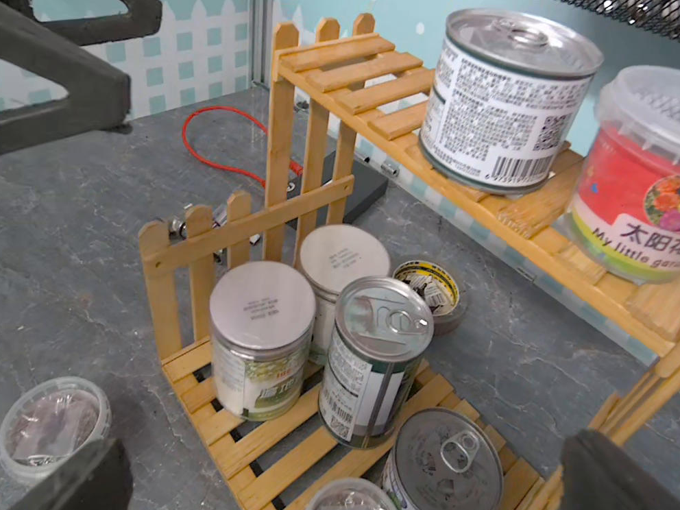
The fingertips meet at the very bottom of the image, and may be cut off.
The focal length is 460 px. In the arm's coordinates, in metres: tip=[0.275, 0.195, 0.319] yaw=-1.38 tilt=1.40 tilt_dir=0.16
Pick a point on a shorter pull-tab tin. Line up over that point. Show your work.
Shorter pull-tab tin: at (443, 483)
Going straight down, the gripper lands: below the picture
Offset right in the picture ≈ 0.099 m
Offset up in the picture ≈ 0.101 m
Picture right, in the arm's axes = (cos(yaw), sin(yaw)) = (cos(-1.38), sin(-1.38)) = (0.190, -0.982)
Picture up, in the arm's axes = (-sin(yaw), cos(yaw)) = (0.982, 0.190)
Move = offset right * picture right + offset up * picture up = 0.099 * (0.190, -0.982) + 0.101 * (0.982, 0.190) = (0.118, -0.078) m
Goal = tip + move = (0.275, 0.195) + (0.118, -0.078) = (0.393, 0.117) m
Length of the move = sqrt(0.118^2 + (-0.078)^2) = 0.141 m
Already lined up (within 0.02 m)? 0.141 >= 0.02, so no
